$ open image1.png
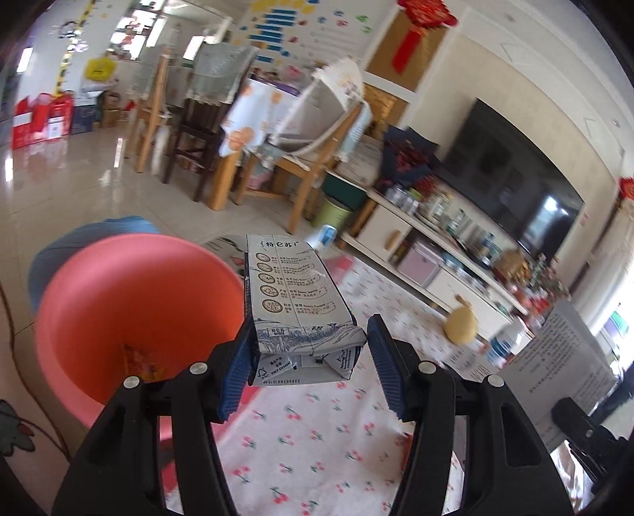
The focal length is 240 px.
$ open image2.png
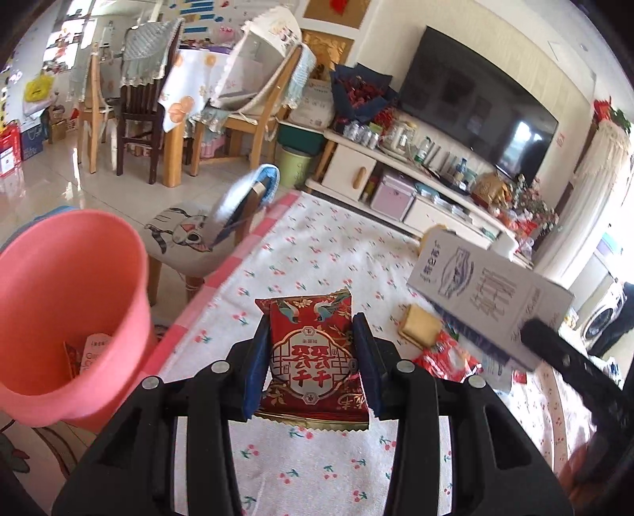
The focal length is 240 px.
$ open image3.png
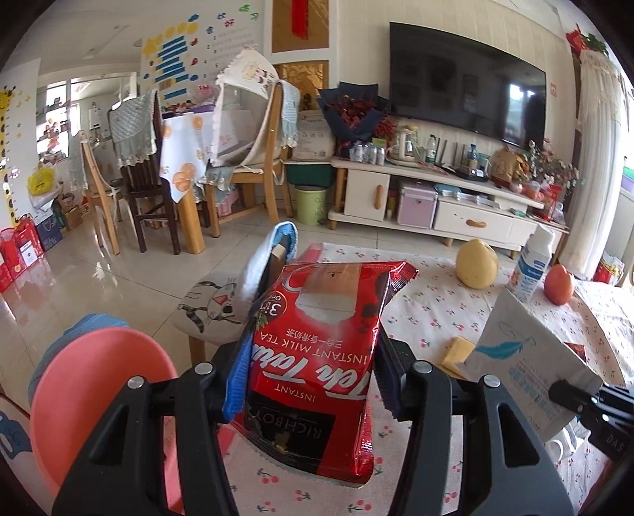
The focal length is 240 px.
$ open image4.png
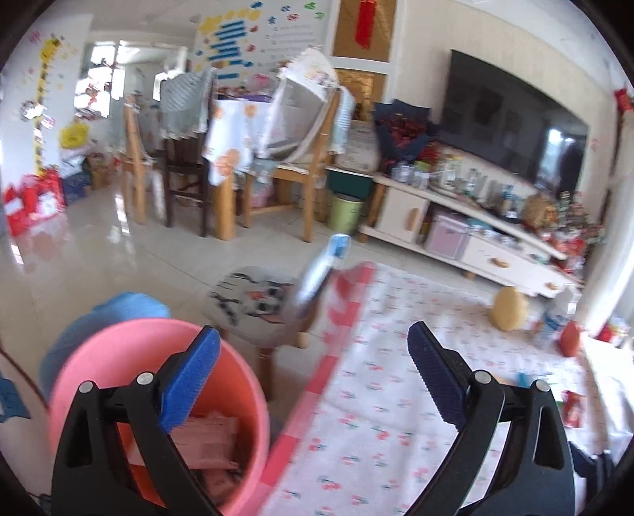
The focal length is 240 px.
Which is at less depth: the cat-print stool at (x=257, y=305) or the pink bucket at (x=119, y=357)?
the pink bucket

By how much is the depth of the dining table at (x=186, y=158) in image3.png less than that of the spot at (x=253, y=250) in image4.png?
0.9 feet

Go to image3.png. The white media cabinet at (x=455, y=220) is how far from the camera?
~4.2 feet

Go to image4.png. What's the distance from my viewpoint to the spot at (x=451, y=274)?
~4.5 feet

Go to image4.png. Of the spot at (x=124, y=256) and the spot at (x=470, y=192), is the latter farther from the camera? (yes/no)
yes

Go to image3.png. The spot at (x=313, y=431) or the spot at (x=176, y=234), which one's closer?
the spot at (x=313, y=431)

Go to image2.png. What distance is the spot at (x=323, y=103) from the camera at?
~4.3 feet

